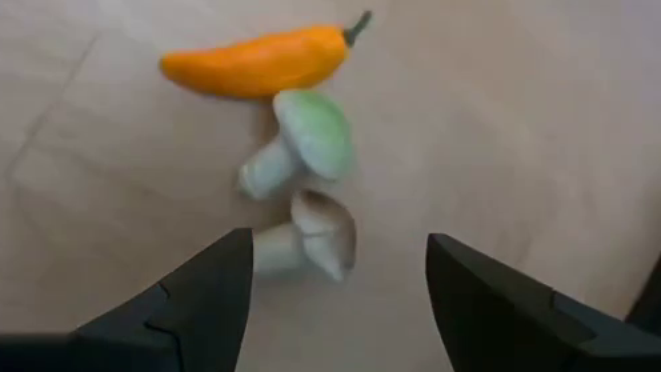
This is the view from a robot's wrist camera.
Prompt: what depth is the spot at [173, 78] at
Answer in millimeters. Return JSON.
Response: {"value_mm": 119}

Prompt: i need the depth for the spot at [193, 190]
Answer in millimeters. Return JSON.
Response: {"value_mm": 127}

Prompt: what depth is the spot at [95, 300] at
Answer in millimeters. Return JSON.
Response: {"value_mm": 122}

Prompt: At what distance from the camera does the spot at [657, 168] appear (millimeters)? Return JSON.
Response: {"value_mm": 193}

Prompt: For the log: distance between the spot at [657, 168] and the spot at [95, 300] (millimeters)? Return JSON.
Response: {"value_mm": 224}

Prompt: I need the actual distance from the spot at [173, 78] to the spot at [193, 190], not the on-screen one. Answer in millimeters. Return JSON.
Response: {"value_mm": 33}

